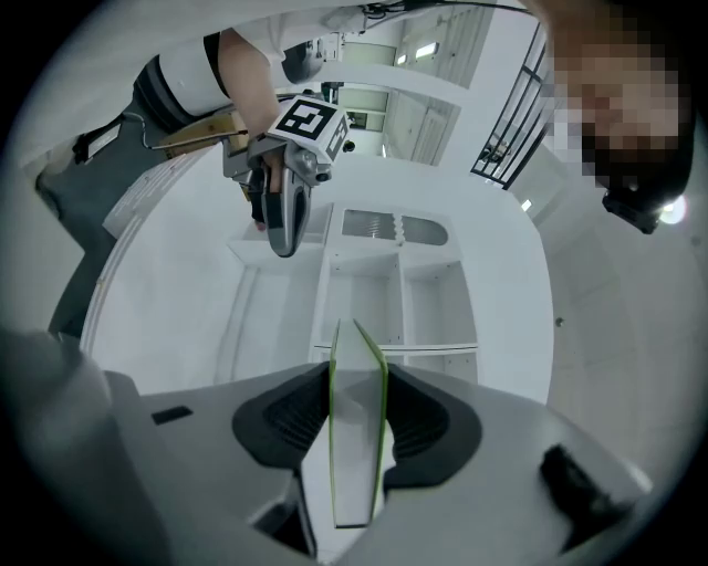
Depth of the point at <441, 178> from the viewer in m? 1.51
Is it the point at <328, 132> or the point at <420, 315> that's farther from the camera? point at <420, 315>
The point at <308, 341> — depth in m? 0.75
